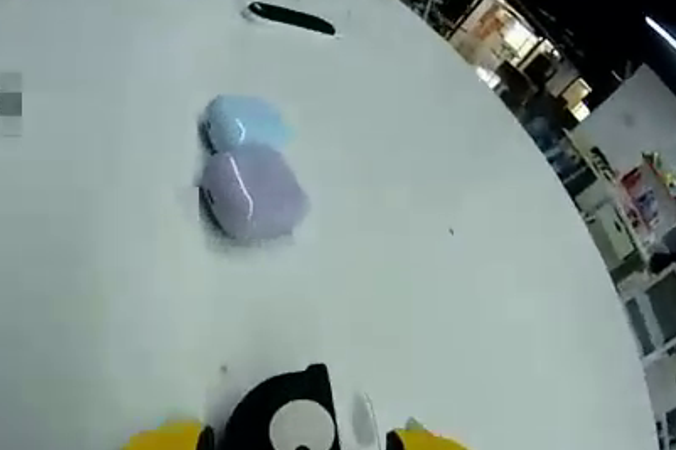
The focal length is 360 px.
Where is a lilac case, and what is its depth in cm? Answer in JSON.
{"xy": [253, 194], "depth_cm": 16.4}
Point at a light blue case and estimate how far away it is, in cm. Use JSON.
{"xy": [238, 118], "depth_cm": 18.9}
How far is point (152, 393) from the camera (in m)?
0.119
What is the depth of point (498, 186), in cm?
38.7
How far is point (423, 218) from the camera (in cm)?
26.1
